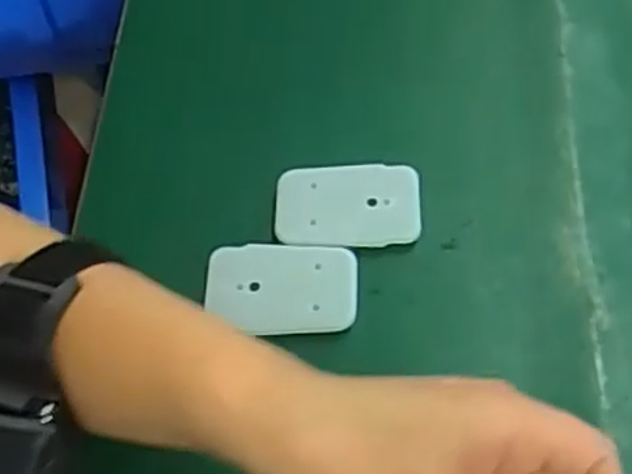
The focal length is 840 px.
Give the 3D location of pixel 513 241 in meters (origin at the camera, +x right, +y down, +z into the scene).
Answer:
(0.094, 0.002, 0.391)

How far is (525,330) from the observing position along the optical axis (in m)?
0.366

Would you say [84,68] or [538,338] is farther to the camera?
[84,68]

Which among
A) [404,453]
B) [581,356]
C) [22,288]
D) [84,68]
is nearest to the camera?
[404,453]

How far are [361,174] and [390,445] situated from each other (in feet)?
0.596

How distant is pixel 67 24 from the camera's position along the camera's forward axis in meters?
0.591

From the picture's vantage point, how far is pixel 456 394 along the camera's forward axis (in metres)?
0.266

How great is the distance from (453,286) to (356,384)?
4.86 inches

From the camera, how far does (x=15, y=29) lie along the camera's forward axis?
0.582 meters

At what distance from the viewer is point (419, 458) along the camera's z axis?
24.8 cm

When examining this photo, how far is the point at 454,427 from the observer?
0.834ft

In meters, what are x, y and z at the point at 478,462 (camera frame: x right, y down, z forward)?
(0.050, 0.069, 0.258)

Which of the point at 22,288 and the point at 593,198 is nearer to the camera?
the point at 22,288

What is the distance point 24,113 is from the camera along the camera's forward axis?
0.661 metres

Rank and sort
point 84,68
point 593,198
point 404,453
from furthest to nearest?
point 84,68, point 593,198, point 404,453

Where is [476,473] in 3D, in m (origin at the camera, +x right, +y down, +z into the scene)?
(0.050, 0.073, 0.260)

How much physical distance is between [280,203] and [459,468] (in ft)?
0.599

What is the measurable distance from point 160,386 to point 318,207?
14.9 cm

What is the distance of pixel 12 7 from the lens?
56.3cm

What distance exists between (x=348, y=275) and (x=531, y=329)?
8.6 centimetres

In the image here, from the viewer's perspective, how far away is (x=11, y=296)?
30.4 centimetres

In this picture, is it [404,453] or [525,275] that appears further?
[525,275]

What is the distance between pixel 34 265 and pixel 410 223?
171 mm
